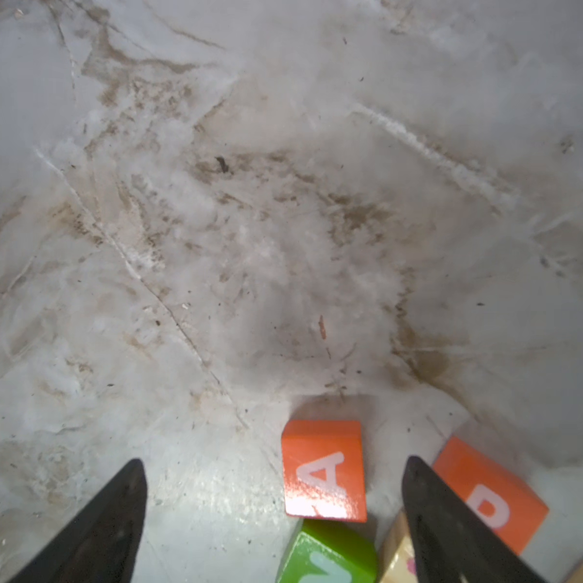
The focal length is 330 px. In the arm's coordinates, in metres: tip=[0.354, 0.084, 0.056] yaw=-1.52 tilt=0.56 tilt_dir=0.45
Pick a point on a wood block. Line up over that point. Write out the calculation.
Wood block: at (490, 488)
Going straight down, the gripper lands at: (294, 437)
Offset right in the image: about 0.066 m
Offset up in the image: about -0.009 m
Image right, in the arm's axes = (cos(yaw), sin(yaw)) = (cos(-1.52), sin(-1.52)) = (0.051, -0.999)
Image up, in the arm's axes = (-sin(yaw), cos(yaw)) = (0.999, 0.051)
Move = offset right * image right + offset up * image up = 0.066 * (0.051, -0.999) + (-0.009) * (0.999, 0.051) = (-0.006, -0.066) m
Target = tip + move = (0.354, 0.084) + (-0.006, -0.066) = (0.348, 0.018) m
Length of the move = sqrt((-0.006)^2 + (-0.066)^2) = 0.066 m
Lined up already (within 0.02 m)? 0.066 >= 0.02, so no
